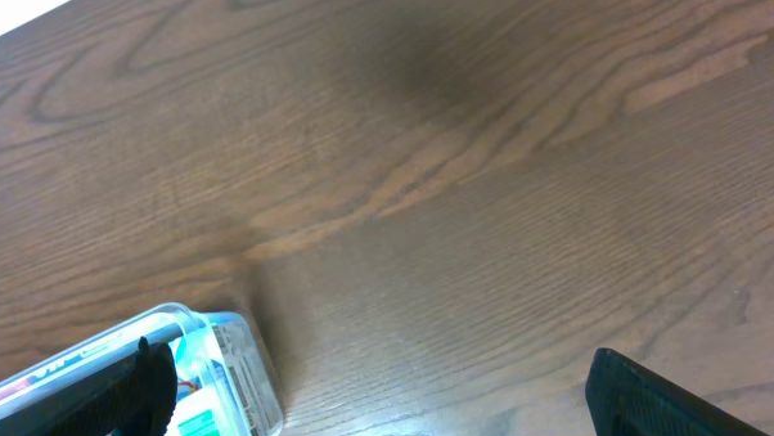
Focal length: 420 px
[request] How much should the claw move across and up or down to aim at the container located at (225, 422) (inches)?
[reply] Adjust 4.3 inches to the left and 6.9 inches down.
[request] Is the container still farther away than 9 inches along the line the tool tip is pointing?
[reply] no
